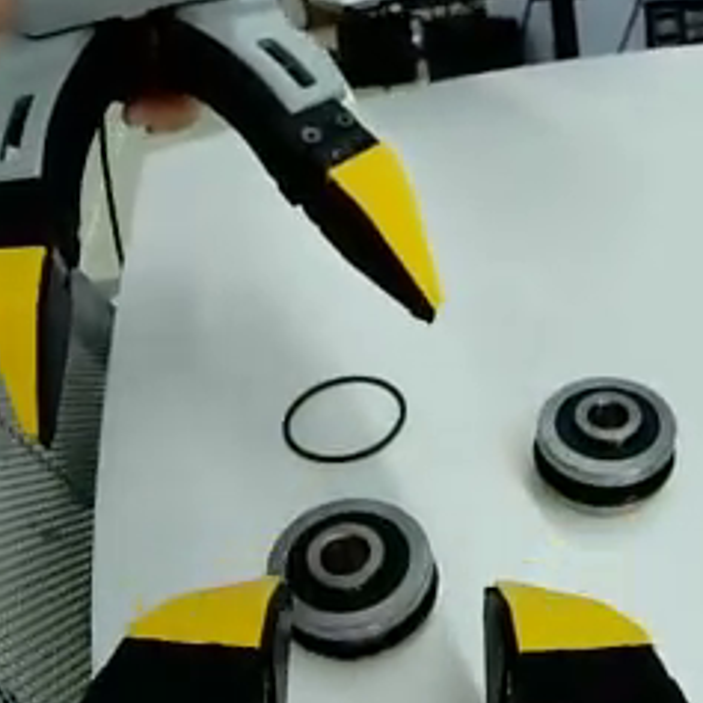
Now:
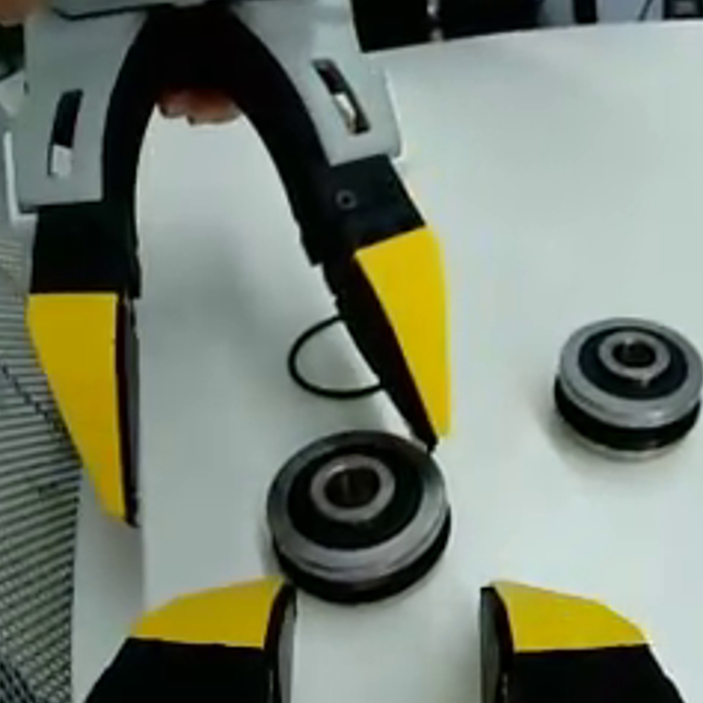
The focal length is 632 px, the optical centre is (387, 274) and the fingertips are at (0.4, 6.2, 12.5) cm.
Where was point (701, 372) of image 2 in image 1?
[674, 426]
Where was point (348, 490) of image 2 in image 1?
[341, 558]
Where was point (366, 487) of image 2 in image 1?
[357, 555]
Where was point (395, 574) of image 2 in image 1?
[387, 632]
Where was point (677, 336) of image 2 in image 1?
[651, 394]
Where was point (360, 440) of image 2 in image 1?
[350, 508]
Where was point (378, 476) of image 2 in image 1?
[368, 543]
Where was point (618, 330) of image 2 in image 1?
[593, 392]
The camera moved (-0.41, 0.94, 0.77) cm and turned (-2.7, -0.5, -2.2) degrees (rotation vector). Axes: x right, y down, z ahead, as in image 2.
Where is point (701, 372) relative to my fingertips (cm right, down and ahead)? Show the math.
In image 1: (674, 426)
Lens distortion: too large to triangulate
Estimated depth ≈ 15.2 cm
Right of the camera ≈ 8.4 cm
Down from the camera ≈ 2.6 cm
From the fingertips = (right, down, depth) - fingertips = (8.4, 2.6, 15.2) - (0.4, 6.2, 12.5) = (8.0, -3.6, 2.7) cm
Would closing now pinch that exact spot? no
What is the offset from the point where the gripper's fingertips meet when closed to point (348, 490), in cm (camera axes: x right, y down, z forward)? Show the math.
In image 1: (341, 558)
Lens distortion: too large to triangulate
Estimated depth ≈ 13.9 cm
Right of the camera ≈ -0.9 cm
Down from the camera ≈ 5.0 cm
From the fingertips = (right, down, depth) - fingertips = (-0.9, 5.0, 13.9) - (0.4, 6.2, 12.5) = (-1.3, -1.2, 1.4) cm
Would closing now pinch that exact spot? maybe
